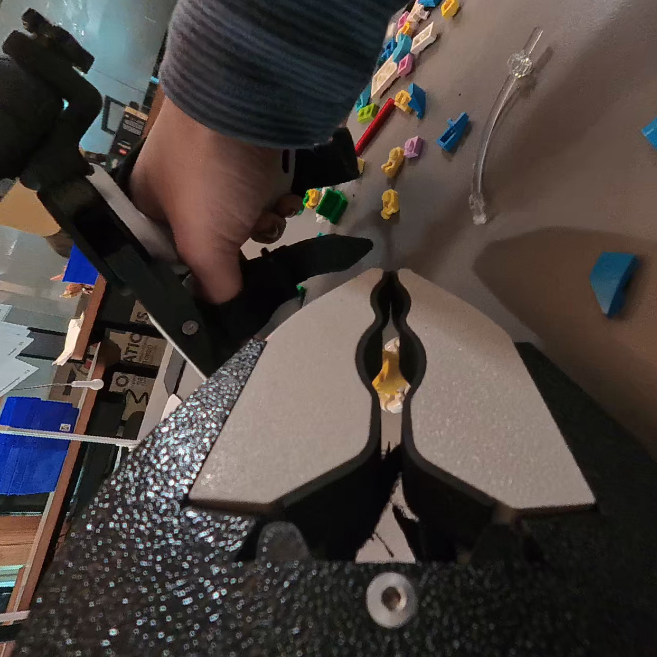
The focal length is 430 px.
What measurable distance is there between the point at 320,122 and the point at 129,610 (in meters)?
0.147

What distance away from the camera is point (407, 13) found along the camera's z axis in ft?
0.741

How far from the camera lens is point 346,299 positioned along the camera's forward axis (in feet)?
0.362

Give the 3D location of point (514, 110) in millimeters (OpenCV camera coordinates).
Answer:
(66, -77, 138)

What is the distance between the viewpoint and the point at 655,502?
0.059 metres

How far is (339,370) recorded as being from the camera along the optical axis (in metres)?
0.089

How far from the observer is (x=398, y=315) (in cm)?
11.5

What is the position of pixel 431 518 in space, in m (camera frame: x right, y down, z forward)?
(0.019, 0.032, 0.074)

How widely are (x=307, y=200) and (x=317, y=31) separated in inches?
6.53

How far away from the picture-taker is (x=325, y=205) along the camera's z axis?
0.809ft

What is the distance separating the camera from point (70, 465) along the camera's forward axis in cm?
169.7

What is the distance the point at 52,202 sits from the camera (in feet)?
0.510

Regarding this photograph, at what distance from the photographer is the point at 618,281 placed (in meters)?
0.089

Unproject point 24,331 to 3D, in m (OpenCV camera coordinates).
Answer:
(-0.264, -0.001, 0.423)
